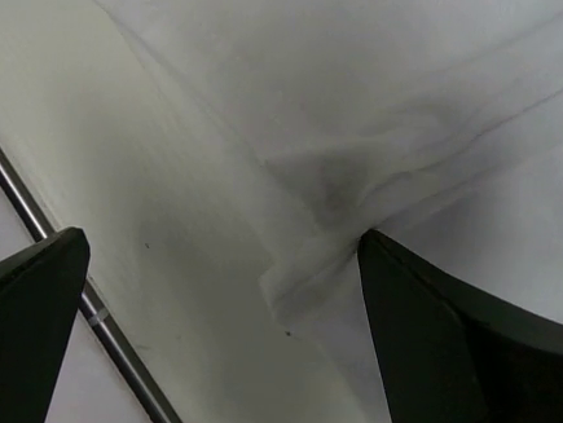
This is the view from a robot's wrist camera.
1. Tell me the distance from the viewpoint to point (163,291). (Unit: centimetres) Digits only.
19.4
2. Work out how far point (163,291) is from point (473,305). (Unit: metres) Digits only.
0.130
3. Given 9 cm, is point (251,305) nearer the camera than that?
No
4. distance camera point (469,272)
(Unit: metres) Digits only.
0.156
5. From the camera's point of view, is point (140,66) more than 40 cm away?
No
